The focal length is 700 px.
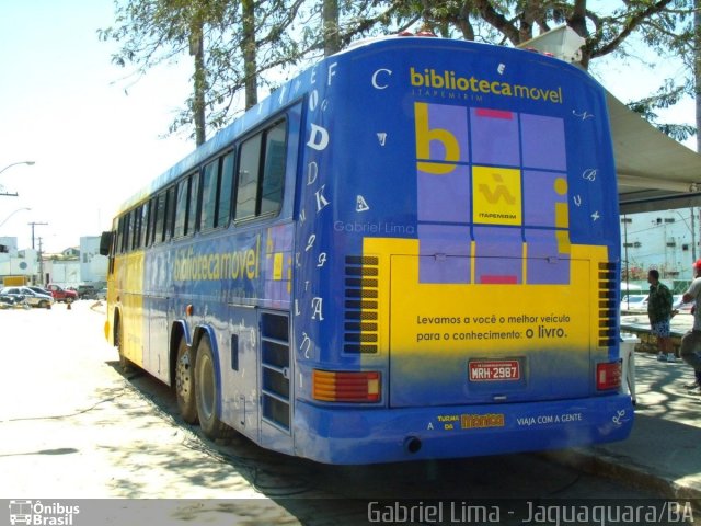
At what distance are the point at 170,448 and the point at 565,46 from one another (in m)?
5.81

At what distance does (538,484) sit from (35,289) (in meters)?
61.3

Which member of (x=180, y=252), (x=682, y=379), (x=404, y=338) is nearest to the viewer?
(x=404, y=338)

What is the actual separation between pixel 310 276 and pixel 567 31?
168 inches

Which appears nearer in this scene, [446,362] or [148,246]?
[446,362]

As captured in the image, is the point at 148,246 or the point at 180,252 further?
the point at 148,246

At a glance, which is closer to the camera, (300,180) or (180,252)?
(300,180)

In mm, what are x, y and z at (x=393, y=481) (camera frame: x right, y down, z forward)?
(375, 1892, 6039)

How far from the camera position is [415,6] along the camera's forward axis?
11023 millimetres

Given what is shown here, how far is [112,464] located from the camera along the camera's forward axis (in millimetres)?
6637

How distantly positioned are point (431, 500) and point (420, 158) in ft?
8.78

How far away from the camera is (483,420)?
4797 millimetres

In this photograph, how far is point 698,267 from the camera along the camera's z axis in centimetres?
874

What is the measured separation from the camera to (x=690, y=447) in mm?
6258

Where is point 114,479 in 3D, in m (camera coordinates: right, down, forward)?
(-2.07, 1.89, 6.11)

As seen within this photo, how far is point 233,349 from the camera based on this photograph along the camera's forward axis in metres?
6.24

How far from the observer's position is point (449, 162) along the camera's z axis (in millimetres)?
4945

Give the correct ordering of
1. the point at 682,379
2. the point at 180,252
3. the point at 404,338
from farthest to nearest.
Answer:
1. the point at 682,379
2. the point at 180,252
3. the point at 404,338

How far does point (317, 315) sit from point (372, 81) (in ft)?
5.45

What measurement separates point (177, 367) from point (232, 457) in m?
2.01

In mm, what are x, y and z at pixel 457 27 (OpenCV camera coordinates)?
(1888, -4153, 12328)

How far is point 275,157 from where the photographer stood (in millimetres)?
5551

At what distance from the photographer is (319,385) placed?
15.2ft
